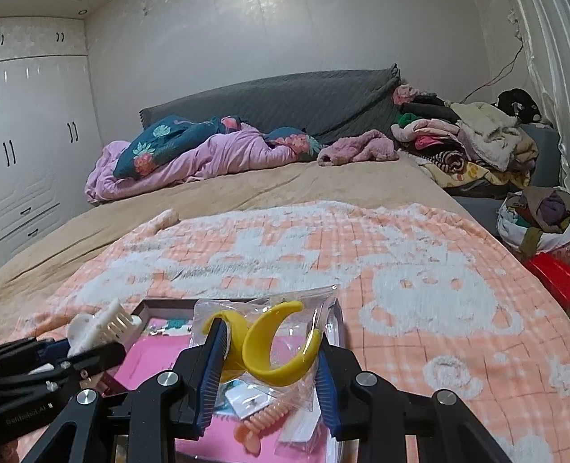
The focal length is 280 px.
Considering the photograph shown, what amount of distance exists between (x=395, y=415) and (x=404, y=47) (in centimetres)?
236.6

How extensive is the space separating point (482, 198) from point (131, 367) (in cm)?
170.8

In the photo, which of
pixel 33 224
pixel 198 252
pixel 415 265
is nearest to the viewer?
pixel 415 265

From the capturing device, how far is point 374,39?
168.2 centimetres

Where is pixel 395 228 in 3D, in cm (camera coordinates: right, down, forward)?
(25.9, -1.2, 61.1)

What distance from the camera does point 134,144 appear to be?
1.396 m

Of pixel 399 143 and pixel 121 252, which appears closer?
pixel 121 252

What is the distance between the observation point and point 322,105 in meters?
1.852

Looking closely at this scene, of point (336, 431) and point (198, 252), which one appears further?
point (198, 252)

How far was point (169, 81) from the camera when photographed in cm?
208.3

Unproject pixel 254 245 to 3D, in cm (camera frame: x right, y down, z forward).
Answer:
(-6.8, 3.1, 61.6)

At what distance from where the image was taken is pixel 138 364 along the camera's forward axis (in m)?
0.302

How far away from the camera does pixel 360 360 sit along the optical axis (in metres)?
0.286

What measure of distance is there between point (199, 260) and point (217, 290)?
0.139m

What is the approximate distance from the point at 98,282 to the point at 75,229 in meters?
0.793

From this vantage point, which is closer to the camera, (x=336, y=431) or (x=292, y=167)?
(x=336, y=431)

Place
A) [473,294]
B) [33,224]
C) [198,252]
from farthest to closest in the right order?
[33,224]
[198,252]
[473,294]

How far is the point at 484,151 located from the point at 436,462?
1.666 m

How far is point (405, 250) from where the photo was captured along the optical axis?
513 mm

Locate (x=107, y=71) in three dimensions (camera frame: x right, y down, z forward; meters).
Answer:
(-1.786, -1.741, 2.071)

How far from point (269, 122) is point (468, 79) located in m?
1.660

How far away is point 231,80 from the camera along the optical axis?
2.028 metres

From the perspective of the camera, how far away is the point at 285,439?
198mm
